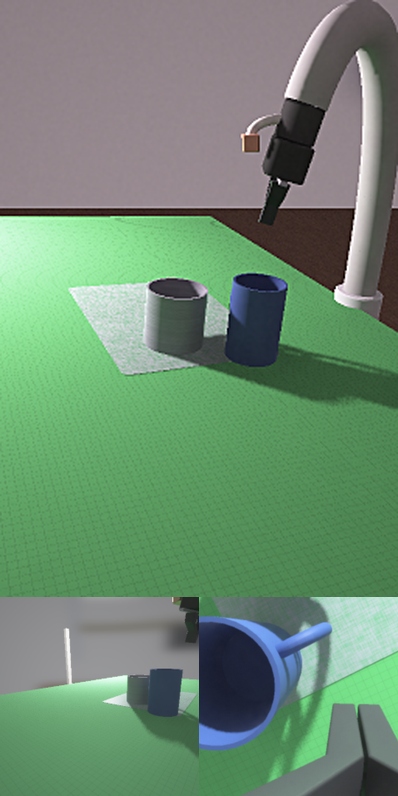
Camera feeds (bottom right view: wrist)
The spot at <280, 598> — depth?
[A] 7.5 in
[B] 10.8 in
[B] 10.8 in
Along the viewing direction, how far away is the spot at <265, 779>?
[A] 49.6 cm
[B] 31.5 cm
[B] 31.5 cm
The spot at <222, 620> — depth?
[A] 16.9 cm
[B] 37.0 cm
[A] 16.9 cm
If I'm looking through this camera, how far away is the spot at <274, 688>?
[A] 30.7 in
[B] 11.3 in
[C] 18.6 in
[B] 11.3 in
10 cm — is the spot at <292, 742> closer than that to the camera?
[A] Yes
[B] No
[B] No
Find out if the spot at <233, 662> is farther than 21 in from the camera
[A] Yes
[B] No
[B] No
